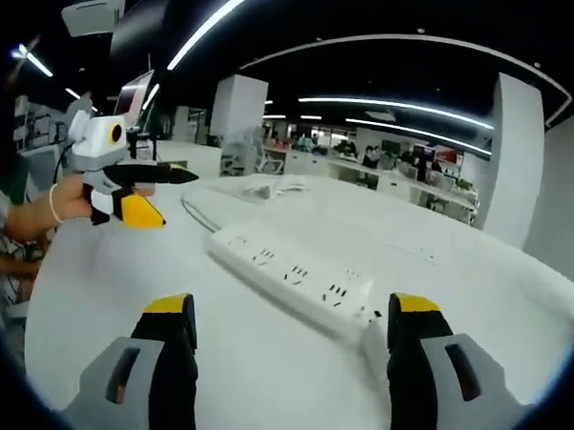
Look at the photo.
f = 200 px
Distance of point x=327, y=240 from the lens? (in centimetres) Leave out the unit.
35
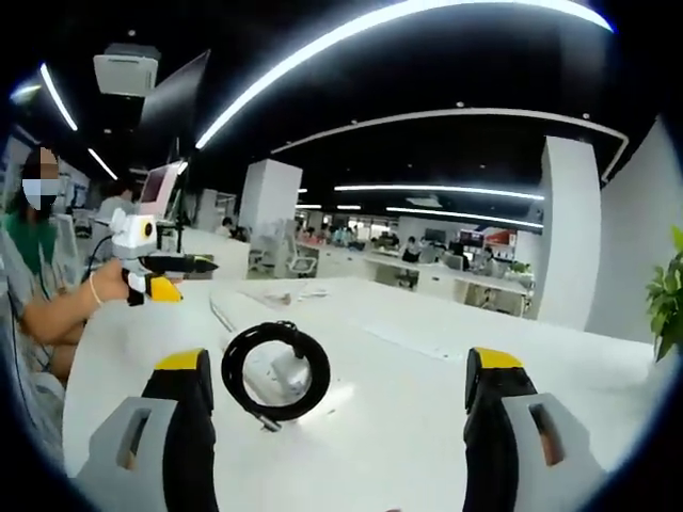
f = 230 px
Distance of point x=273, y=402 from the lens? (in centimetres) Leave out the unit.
21
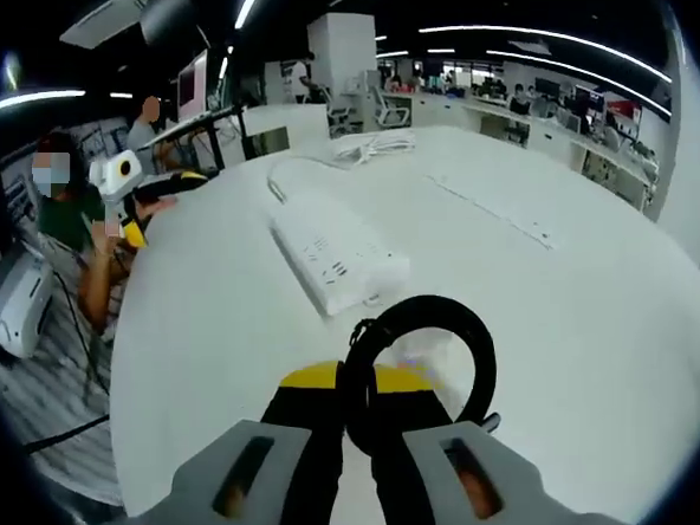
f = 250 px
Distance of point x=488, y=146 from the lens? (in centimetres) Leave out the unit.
67
